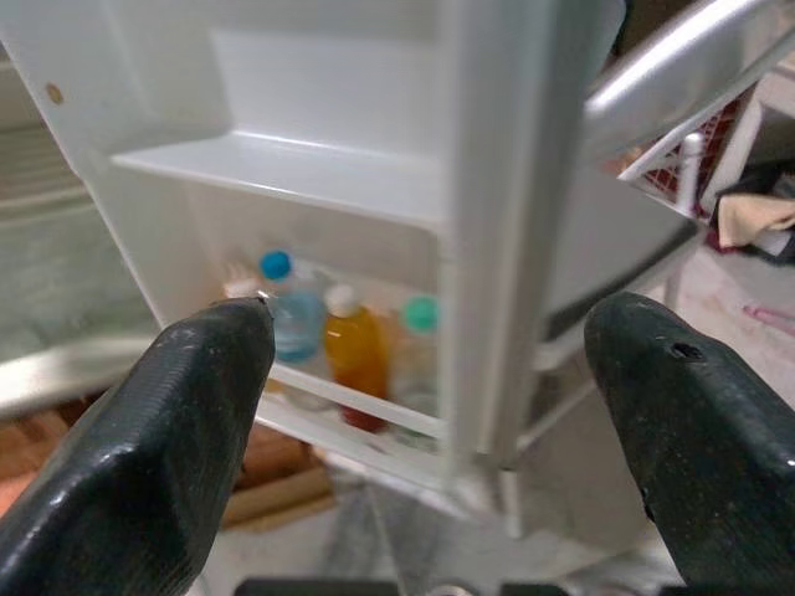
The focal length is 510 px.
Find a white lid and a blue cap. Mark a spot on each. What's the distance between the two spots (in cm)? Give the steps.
White lid: pixel (343, 303), depth ~ 48.4 cm
Blue cap: pixel (275, 266), depth ~ 49.5 cm
Gap in the image plane ~ 7.7 cm
Depth gap = 49.5 - 48.4 = 1.1 cm
Total distance = sqrt(gap in the image plane**2 + depth gap**2) = sqrt(7.7**2 + 1.1**2) = 7.8 cm
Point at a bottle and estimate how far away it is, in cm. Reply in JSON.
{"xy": [354, 347], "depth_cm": 50.1}
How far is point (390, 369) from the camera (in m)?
0.519
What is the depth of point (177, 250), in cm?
52.0
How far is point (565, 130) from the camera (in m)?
0.312
